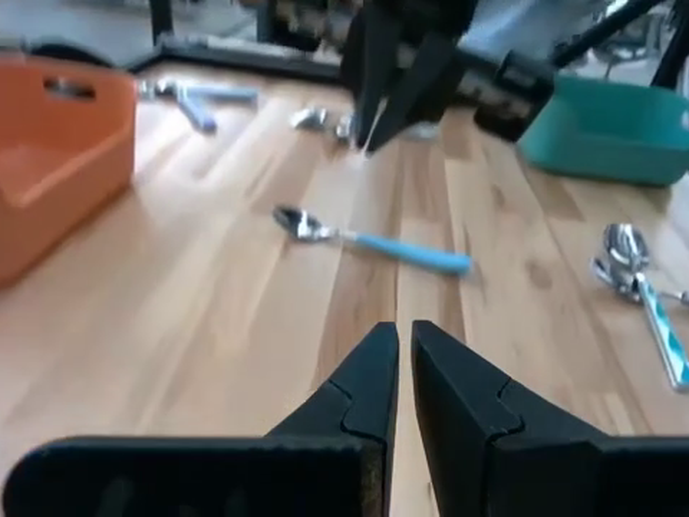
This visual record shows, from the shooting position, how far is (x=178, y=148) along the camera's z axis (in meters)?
0.47

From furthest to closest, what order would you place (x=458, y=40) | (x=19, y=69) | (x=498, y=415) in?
(x=19, y=69) → (x=458, y=40) → (x=498, y=415)

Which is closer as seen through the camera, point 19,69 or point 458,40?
point 458,40

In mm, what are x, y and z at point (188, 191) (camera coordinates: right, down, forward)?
(-132, -57, 402)

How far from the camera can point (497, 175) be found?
0.49 metres

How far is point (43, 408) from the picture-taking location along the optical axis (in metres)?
0.22

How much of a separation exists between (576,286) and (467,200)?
13.7cm

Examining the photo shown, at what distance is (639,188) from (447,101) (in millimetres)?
339

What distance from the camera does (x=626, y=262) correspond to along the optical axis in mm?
365

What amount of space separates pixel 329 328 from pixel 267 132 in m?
0.31

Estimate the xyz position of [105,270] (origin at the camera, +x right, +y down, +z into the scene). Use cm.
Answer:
(-15.5, 0.8, 30.9)

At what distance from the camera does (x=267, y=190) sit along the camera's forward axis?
418 mm

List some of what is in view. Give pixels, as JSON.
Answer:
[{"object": "table", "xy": [404, 358]}]

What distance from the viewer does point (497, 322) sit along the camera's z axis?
0.30 meters

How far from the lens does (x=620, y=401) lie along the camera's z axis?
0.26 m

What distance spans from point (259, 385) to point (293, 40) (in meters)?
0.23

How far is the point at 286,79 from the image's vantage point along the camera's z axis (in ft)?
2.27

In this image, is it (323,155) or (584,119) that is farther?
(584,119)
